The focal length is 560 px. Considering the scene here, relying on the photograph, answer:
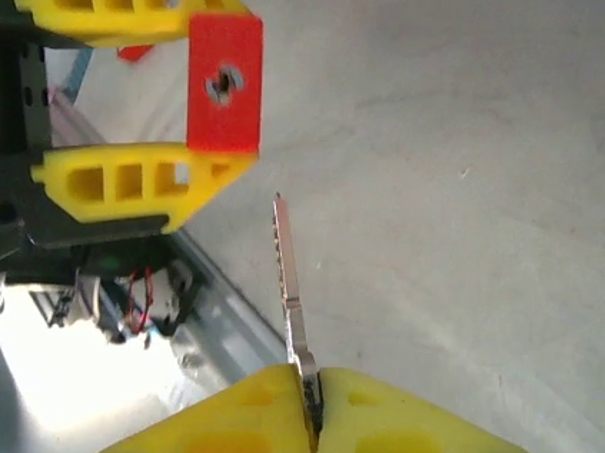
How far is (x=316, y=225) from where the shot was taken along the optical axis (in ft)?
1.281

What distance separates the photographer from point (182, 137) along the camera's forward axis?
51.4cm

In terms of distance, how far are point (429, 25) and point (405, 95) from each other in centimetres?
4.5

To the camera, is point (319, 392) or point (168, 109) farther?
point (168, 109)

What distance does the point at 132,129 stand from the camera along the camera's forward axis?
1.890ft

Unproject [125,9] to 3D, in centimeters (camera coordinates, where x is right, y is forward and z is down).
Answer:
(-5.0, 15.5, -6.2)

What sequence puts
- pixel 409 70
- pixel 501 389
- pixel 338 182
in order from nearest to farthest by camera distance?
pixel 501 389 < pixel 409 70 < pixel 338 182

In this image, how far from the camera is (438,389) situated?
12.53 inches

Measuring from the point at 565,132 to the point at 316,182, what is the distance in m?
0.168

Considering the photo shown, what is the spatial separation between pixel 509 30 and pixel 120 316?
1.353ft

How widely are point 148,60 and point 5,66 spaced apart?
16.57 inches

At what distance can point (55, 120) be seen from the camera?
2.336 ft

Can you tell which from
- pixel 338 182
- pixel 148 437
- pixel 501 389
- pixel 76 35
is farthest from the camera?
pixel 338 182

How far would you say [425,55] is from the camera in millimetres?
340

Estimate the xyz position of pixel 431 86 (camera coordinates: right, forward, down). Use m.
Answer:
(0.078, 0.336, -0.085)

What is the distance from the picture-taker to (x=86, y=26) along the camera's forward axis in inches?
5.88

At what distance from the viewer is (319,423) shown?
74 mm

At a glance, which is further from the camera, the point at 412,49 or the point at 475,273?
the point at 412,49

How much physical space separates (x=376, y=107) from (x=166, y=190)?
0.226m

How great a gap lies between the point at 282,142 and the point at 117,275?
0.682 feet

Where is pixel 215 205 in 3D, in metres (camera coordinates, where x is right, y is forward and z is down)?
(-0.073, 0.470, -0.019)

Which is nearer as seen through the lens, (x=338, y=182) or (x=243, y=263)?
(x=338, y=182)

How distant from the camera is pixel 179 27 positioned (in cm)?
15.9
